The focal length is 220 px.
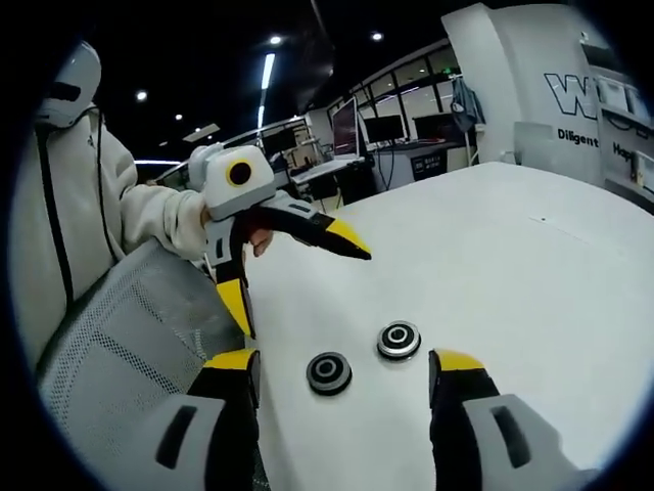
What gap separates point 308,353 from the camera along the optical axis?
22.1 centimetres

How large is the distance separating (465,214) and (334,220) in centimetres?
35.4

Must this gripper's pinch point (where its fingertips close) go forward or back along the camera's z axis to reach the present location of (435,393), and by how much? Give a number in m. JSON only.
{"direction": "back", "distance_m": 0.053}

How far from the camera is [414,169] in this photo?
2.036m

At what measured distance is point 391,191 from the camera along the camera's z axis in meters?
0.676

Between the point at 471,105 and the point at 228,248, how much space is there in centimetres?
261.5

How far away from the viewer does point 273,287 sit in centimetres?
35.9

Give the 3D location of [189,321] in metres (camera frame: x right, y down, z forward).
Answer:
(-0.193, 0.093, 0.227)

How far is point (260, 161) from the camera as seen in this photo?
0.633 feet

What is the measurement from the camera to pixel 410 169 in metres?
2.012

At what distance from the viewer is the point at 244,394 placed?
6.8cm

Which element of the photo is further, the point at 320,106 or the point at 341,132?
the point at 320,106

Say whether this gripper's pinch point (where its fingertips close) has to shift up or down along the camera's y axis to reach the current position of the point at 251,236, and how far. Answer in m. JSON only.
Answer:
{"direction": "up", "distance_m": 0.078}

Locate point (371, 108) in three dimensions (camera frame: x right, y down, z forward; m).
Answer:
(0.836, -3.403, 4.336)

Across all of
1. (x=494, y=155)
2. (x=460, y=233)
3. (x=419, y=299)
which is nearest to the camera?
(x=419, y=299)

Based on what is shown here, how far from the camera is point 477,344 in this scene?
0.167 metres

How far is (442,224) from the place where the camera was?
0.396m

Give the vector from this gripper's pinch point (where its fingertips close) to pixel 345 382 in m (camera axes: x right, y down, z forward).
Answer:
(0.004, 0.053, 0.041)

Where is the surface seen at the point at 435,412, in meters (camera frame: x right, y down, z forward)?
(0.041, 0.067, 0.064)

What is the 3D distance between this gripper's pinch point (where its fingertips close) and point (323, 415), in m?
0.088

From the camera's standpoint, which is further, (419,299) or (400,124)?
(400,124)

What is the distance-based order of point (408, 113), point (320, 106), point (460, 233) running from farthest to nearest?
point (320, 106), point (408, 113), point (460, 233)

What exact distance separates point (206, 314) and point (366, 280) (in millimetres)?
240

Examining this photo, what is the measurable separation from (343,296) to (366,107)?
554.0 cm

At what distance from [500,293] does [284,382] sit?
0.270 metres

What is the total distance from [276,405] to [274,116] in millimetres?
6087

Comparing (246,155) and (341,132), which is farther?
(341,132)
